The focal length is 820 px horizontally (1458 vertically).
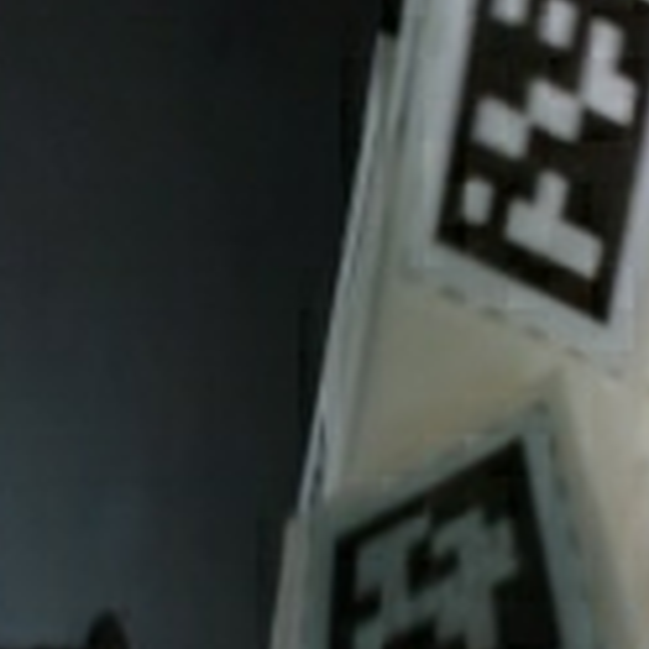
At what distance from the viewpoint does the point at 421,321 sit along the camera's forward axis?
89 millimetres

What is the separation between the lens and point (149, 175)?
0.627 feet

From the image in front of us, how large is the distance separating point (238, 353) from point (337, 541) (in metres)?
0.117

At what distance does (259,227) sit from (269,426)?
29 mm

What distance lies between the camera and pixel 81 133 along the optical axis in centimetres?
19.0

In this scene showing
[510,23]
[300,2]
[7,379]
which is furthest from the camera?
[7,379]

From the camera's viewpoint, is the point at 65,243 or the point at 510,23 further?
the point at 65,243

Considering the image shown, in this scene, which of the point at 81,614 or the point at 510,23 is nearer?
the point at 510,23

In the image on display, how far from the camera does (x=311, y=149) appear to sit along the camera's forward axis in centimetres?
18.7

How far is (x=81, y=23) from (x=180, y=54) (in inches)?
0.82

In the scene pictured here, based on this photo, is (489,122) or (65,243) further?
(65,243)

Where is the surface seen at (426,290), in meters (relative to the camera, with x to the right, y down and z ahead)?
(0.011, -0.002, 0.089)

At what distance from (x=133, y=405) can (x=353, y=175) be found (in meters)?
0.061

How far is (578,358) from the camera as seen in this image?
8.9 cm

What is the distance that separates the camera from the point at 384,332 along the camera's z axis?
90 mm

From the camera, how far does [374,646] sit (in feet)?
0.242

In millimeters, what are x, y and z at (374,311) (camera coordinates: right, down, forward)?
(5, -1, 90)

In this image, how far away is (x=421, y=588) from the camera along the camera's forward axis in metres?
0.075

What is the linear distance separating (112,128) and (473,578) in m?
0.136

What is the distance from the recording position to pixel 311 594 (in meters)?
0.082

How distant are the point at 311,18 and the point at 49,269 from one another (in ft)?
0.224

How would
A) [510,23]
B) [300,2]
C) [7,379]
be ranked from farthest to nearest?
[7,379], [300,2], [510,23]

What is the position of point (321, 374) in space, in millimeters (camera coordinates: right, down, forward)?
(-1, 7, 199)
